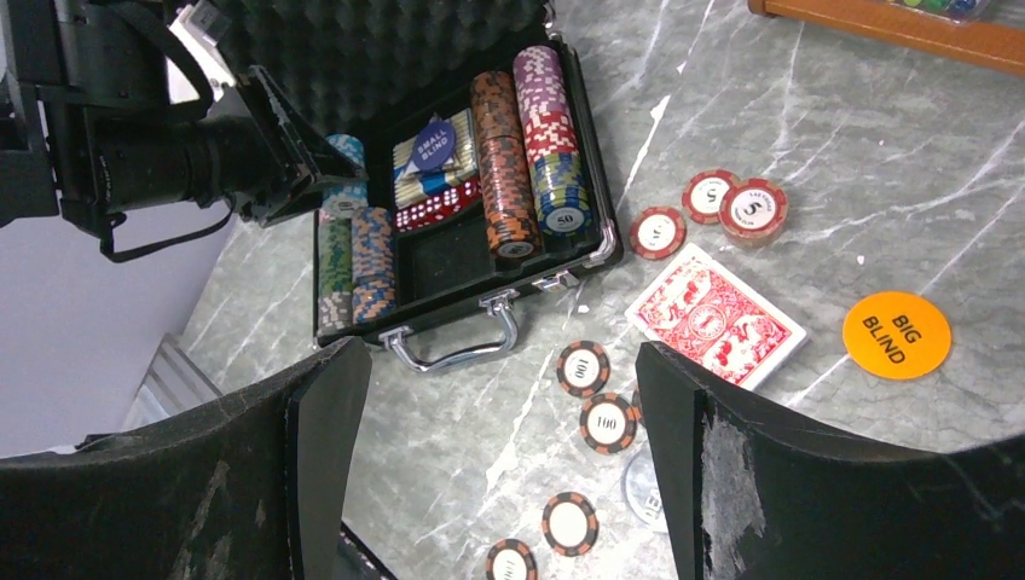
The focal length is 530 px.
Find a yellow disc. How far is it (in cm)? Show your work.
Pixel: (898, 341)
Edge pixels: (897, 291), (897, 378)
Size in the image = 378 - 291 = 87 px
Physical size ≈ 4.8 cm
Distance = focal length · physical size / size in the image = 530 · 4.8 / 87 = 29.2 cm
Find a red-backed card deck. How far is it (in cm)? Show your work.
Pixel: (699, 311)
Edge pixels: (655, 279), (772, 369)
Size in the image = √((772 - 655)² + (369 - 279)²) = 148 px
Physical size ≈ 8.9 cm
Distance = focal length · physical size / size in the image = 530 · 8.9 / 148 = 31.9 cm
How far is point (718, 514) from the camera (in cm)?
8.8
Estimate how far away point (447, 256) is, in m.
0.462
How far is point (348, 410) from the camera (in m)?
0.132
